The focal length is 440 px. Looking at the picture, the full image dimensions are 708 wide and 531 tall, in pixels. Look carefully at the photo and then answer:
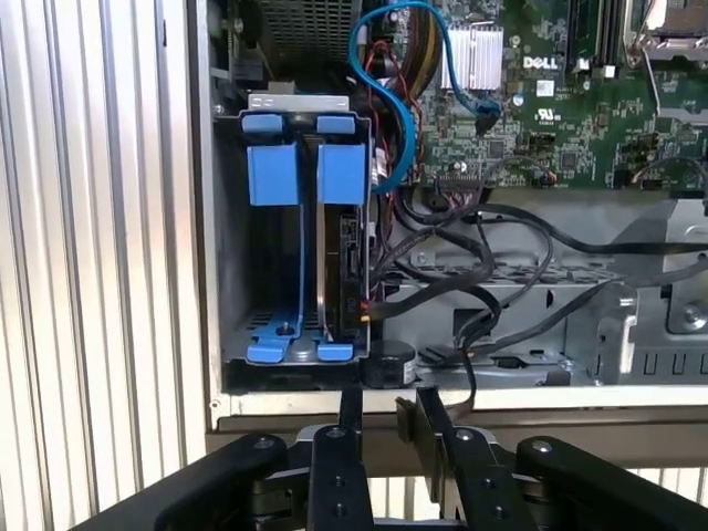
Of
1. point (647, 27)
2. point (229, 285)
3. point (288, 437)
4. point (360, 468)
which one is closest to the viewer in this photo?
point (360, 468)

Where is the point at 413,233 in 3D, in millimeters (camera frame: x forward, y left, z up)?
(343, -47, 29)

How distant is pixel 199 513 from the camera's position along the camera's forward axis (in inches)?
3.37

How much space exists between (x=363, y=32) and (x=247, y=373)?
21.7cm

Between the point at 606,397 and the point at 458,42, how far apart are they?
0.26 meters

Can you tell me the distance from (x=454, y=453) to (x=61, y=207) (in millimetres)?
355

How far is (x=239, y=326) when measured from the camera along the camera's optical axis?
241 millimetres

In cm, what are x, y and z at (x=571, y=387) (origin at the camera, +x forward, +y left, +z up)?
(20.7, -10.4, -5.5)

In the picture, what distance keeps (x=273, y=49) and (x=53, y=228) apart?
0.735 feet

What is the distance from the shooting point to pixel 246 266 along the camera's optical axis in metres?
0.27

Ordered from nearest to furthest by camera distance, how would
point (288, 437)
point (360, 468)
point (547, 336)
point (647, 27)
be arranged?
point (360, 468) → point (288, 437) → point (547, 336) → point (647, 27)

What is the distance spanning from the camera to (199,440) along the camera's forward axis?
36.4cm

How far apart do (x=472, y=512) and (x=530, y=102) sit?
32.8 centimetres

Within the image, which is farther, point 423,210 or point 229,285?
point 423,210

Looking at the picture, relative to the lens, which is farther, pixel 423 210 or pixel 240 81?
pixel 423 210

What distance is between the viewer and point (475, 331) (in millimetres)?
265

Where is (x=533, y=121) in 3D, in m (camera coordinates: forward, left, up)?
(0.335, -0.139, 0.116)

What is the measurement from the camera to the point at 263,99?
191 millimetres

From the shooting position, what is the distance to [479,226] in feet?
1.11

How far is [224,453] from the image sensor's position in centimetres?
10.0

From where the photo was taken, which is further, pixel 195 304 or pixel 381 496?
pixel 381 496

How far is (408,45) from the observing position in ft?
0.87

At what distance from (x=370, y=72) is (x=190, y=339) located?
245 mm
